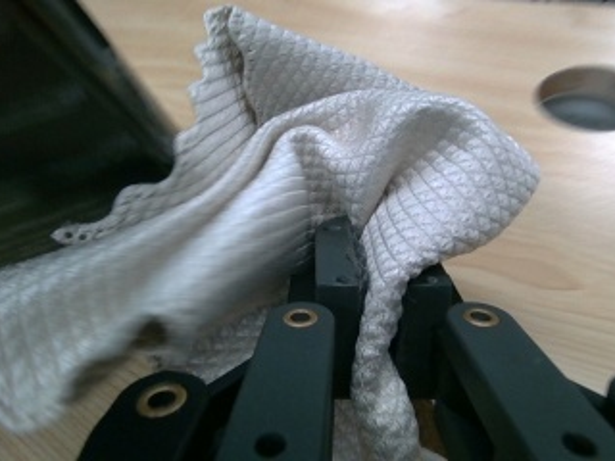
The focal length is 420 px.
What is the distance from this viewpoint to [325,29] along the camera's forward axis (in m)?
0.285

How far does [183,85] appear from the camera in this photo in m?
0.282

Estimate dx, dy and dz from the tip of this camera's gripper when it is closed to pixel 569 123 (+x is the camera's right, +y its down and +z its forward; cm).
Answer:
(10.6, -5.8, 7.3)

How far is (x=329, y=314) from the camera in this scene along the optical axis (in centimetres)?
7.3

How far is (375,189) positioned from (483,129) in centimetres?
2.6

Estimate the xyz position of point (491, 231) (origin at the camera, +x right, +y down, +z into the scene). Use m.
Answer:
(0.039, 0.000, 0.086)

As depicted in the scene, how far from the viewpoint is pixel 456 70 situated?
227 mm

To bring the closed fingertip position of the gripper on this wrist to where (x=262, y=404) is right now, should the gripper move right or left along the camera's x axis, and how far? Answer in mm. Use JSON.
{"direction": "left", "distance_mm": 21}

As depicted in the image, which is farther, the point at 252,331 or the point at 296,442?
the point at 252,331

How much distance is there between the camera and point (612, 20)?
0.222 metres

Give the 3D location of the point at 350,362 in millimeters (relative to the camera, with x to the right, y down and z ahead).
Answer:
(9, 26, 82)

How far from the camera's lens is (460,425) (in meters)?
0.070

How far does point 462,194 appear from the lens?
0.278ft

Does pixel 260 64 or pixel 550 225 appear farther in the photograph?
pixel 550 225

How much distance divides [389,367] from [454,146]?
0.048 meters

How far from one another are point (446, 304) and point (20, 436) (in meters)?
0.159

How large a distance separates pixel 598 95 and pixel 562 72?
0.024 meters

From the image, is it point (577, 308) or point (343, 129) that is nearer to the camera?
point (343, 129)

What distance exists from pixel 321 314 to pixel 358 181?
35 mm

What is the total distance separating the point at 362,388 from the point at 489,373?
2.8 cm

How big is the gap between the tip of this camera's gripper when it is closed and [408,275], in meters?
0.031

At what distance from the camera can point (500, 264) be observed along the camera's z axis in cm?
15.2

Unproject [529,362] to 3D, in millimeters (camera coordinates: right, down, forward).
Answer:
(33, 20, 60)

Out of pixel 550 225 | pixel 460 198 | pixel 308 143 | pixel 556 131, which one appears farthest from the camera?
pixel 556 131

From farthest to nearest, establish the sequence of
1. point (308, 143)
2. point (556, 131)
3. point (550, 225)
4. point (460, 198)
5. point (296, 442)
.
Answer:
point (556, 131) → point (550, 225) → point (308, 143) → point (460, 198) → point (296, 442)

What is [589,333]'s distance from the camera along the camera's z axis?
0.130m

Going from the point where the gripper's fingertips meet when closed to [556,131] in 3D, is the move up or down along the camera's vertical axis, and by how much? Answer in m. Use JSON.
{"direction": "up", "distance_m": 0.054}
